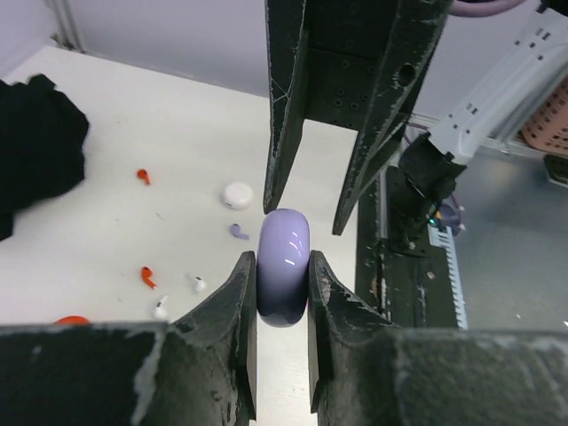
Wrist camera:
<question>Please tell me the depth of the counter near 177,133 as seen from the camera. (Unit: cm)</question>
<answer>about 63.9 cm</answer>
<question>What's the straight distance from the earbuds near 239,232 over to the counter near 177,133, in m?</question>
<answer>about 0.247 m</answer>
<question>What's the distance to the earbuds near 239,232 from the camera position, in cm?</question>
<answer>about 52.5 cm</answer>
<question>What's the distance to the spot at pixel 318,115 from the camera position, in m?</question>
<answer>about 0.216 m</answer>
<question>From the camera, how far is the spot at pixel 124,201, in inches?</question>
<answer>about 20.7 in</answer>
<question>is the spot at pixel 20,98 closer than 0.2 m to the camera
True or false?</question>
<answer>false</answer>
